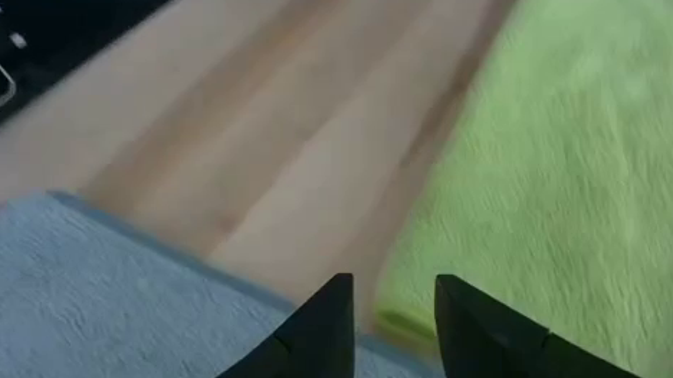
the green towel at (611, 206) left-right relation to gripper ... right
jaw alignment to the grey towel at (71, 311) (inches; count right and down as positive) ... [-4.8, 1.6]
remaining fingertip advance to the grey towel at (71, 311) (inches) ... 2.2
